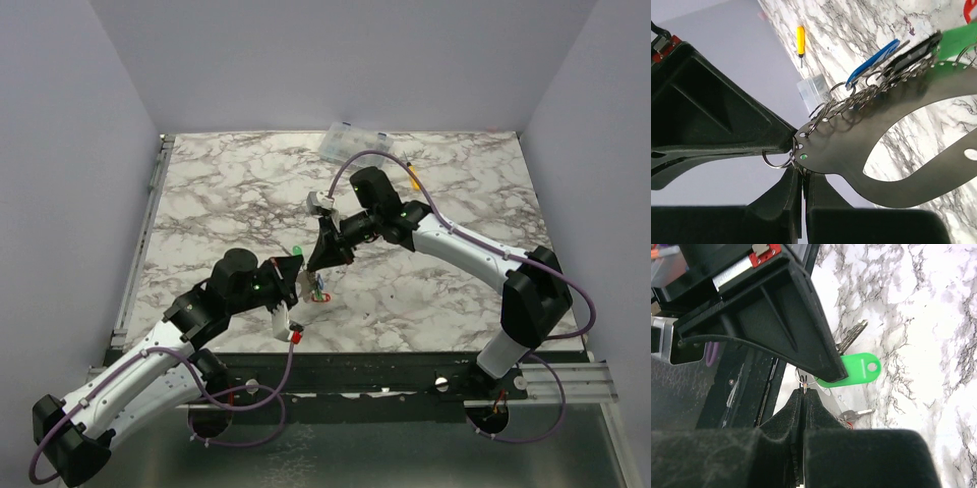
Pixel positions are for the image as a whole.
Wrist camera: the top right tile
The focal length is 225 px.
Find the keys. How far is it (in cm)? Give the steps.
Pixel: (958, 40)
Edges: (956, 28), (965, 47)
Apparent size = √((965 - 956)² + (47 - 28)²) = 21 px
True size ≈ 1.8 cm
Distance from the camera = focal length · true size / apparent size = 225 · 1.8 / 21 = 19.3 cm
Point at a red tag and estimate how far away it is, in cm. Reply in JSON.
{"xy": [970, 11], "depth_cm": 19.5}
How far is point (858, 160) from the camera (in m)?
0.143
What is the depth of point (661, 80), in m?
0.130
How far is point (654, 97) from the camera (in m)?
0.130
